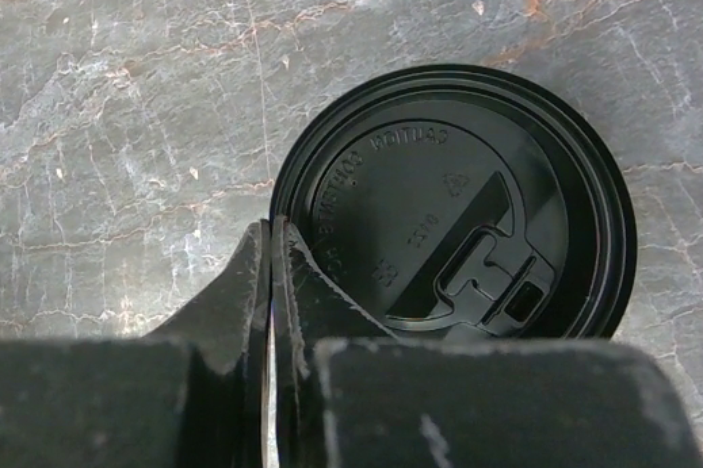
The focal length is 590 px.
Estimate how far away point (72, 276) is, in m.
0.256
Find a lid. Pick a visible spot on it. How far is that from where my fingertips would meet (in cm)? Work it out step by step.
Where the fingertips would meet: at (272, 234), depth ≈ 15.0 cm
Lid: at (451, 194), depth ≈ 14.5 cm
Ahead = object depth - fingertip depth = 14.5 - 15.0 = -0.5 cm
Right of the fingertips ≈ 4.4 cm
Down from the fingertips ≈ -1.0 cm
Total distance = √(ahead² + right² + down²) = √((-0.5)² + 4.4² + (-1.0)²) = 4.5 cm
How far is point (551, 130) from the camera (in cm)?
13.9
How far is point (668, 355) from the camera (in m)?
0.164
